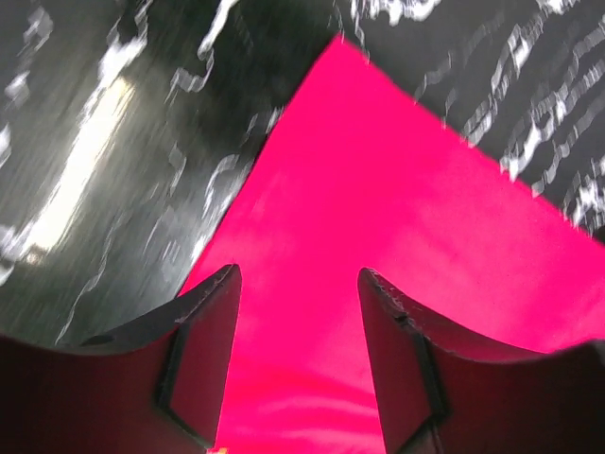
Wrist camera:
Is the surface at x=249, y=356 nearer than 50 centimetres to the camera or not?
yep
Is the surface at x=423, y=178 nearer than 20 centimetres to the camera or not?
nope
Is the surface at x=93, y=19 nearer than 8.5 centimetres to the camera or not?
nope
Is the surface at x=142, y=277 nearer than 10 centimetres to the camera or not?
nope
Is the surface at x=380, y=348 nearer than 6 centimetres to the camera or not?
nope
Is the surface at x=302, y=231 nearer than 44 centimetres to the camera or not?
yep
